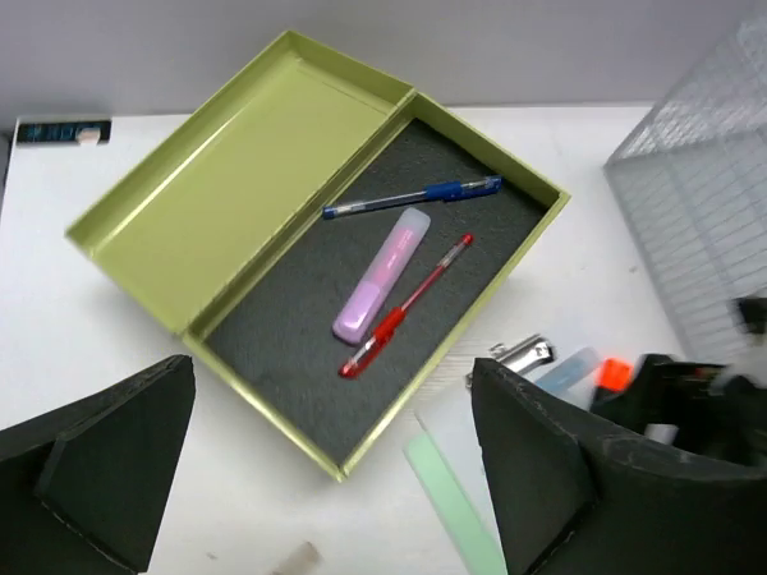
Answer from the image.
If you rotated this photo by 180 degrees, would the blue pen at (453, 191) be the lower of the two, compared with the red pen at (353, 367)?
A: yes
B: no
A

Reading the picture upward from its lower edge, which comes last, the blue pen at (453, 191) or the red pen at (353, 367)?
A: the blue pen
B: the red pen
A

